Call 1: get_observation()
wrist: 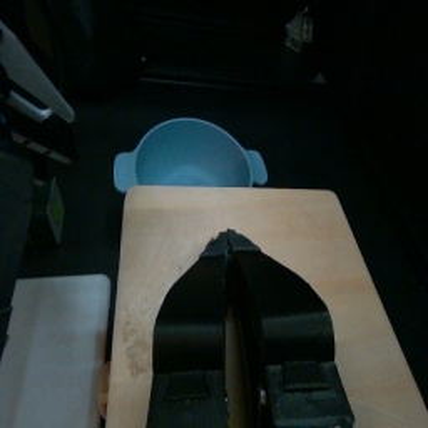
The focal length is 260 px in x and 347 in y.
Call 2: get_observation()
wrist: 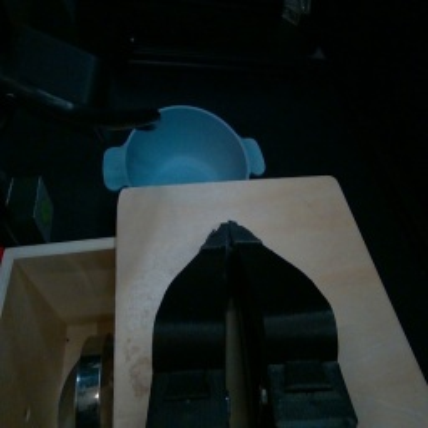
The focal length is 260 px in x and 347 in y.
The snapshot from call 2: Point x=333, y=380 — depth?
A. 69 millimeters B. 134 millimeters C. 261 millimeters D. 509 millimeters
A
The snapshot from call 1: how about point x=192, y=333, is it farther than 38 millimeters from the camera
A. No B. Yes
B
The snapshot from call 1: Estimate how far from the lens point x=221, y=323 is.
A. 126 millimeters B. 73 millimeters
B
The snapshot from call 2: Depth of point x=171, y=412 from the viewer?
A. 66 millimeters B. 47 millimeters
A
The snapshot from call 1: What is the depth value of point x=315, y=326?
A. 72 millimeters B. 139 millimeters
A
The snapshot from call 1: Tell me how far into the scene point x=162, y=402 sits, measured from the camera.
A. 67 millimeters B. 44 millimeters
A
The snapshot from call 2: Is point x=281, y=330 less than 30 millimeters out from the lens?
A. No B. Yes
A
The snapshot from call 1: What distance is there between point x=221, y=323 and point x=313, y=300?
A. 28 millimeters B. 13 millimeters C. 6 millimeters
A
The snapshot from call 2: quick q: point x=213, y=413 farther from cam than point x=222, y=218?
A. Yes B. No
B
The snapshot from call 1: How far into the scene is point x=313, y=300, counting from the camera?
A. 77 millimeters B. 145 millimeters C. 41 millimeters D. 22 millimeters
A
